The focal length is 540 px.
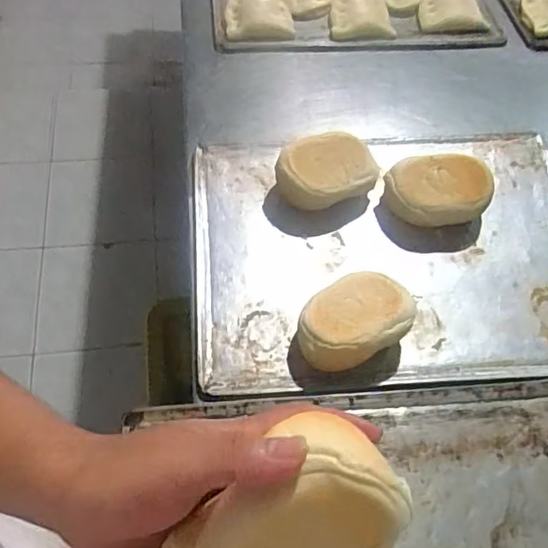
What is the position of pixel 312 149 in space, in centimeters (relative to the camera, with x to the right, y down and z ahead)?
(4.4, -14.4, 61.5)

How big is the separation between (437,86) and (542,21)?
0.808 feet

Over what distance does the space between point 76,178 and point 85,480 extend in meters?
1.471

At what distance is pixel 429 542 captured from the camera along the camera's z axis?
0.435 metres

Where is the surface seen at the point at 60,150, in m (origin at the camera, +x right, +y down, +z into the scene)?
(-0.650, -0.376, 1.596)

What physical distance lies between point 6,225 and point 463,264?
1299mm

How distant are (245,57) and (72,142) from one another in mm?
997

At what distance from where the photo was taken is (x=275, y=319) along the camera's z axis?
56.1cm

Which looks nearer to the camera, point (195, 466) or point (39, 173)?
point (195, 466)

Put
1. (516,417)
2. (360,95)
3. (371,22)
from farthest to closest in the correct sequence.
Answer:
(371,22)
(360,95)
(516,417)

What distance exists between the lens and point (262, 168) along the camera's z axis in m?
0.673

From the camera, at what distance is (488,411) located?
498 mm

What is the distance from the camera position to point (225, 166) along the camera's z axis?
2.183ft

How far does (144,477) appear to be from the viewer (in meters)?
0.223

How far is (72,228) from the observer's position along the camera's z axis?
1.472 metres

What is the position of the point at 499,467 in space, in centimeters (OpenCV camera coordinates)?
(19.2, 16.5, 47.5)

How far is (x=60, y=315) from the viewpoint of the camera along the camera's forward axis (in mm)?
1414

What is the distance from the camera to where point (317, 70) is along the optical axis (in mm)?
784

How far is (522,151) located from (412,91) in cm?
17.1

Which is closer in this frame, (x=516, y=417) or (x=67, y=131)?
(x=516, y=417)

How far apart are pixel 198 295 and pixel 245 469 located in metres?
0.357

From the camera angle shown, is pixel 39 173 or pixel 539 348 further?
pixel 39 173

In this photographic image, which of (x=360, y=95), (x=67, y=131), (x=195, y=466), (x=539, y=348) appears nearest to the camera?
(x=195, y=466)
